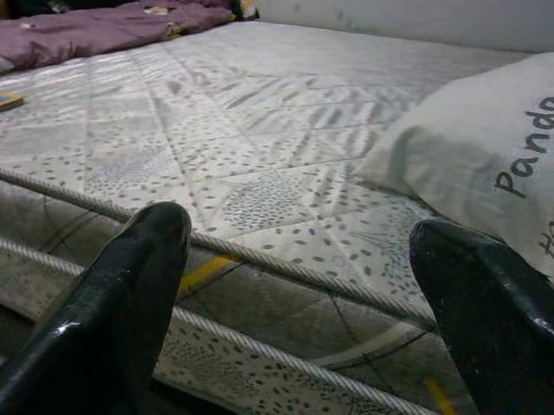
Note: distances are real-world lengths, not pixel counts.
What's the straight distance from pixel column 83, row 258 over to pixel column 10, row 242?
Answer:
about 9.7 cm
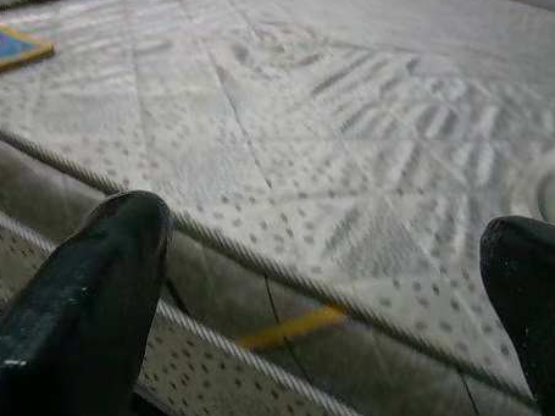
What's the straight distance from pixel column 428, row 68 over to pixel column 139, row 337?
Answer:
about 75.6 cm
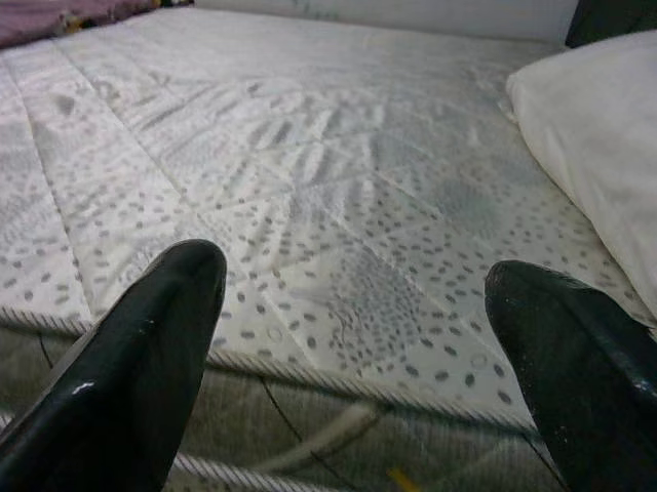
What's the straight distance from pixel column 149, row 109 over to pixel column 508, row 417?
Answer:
about 56.4 cm
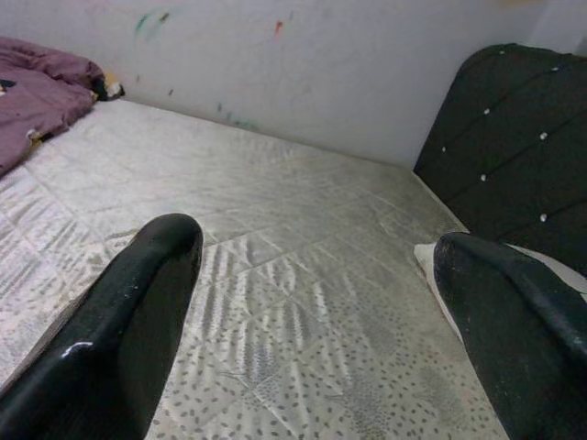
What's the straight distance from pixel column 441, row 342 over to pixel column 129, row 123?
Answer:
about 106.1 cm
